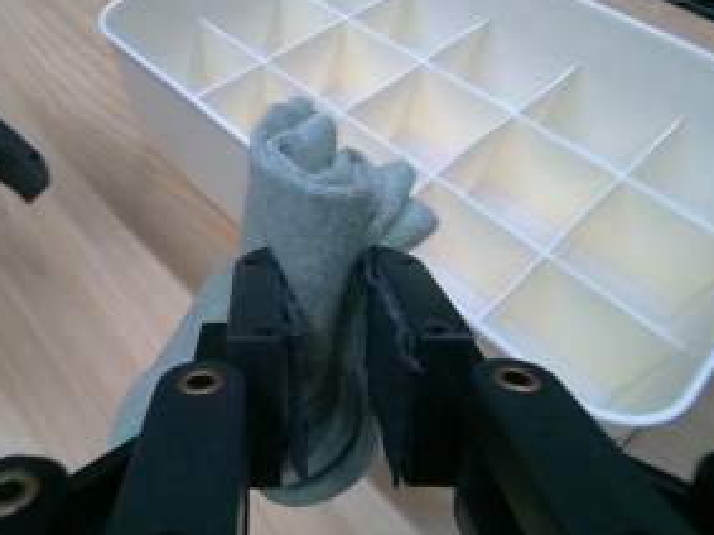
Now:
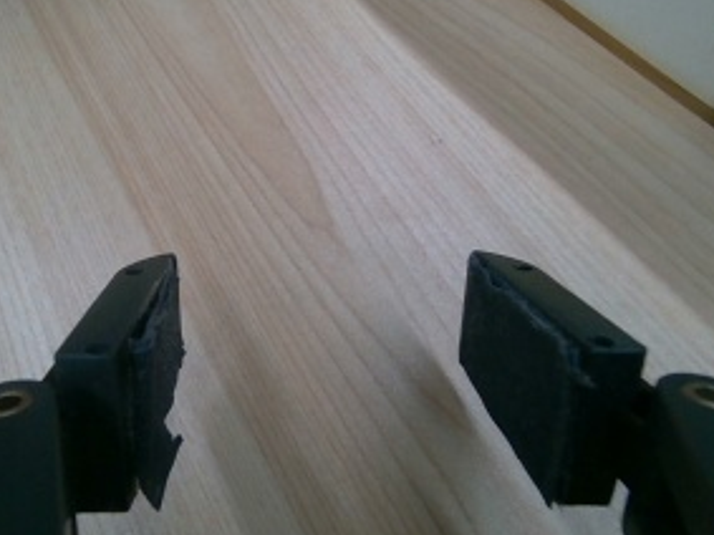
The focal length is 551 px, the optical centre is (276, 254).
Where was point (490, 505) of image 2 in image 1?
out of view
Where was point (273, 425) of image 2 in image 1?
out of view
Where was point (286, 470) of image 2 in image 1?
out of view
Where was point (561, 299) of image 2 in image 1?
on the gripper
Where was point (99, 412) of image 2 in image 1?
on the gripper
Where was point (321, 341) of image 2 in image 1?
out of view
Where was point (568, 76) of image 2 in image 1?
hidden
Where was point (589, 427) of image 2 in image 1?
on the gripper
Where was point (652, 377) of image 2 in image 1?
on the gripper
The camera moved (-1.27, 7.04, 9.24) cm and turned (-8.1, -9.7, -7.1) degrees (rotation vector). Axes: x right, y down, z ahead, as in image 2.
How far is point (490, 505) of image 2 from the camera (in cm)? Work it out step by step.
Same point in image 1: out of view, so can't triangulate
Depth by eye ~ 10.1 cm
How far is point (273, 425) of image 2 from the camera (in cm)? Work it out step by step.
Same point in image 1: out of view, so can't triangulate
Depth by eye ~ 11.2 cm
